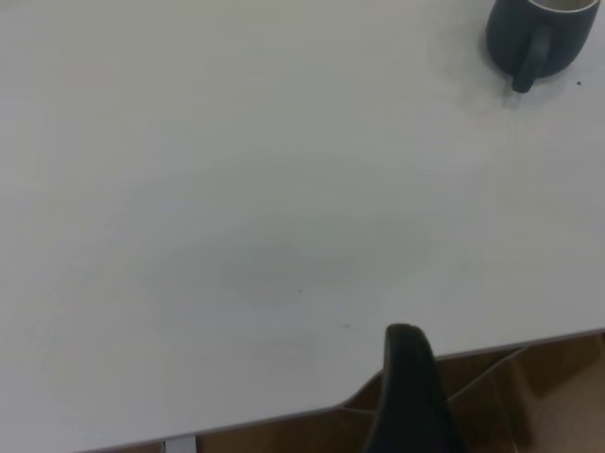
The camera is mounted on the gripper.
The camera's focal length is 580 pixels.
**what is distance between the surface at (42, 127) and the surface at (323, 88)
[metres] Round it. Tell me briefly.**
About 0.27 m, straight-line.

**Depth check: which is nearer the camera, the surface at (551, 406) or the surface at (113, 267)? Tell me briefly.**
The surface at (113, 267) is closer.

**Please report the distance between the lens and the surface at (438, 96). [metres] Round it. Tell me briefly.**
About 0.57 m from the camera.

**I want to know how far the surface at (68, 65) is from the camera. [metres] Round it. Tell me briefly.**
Maybe 0.59 m.

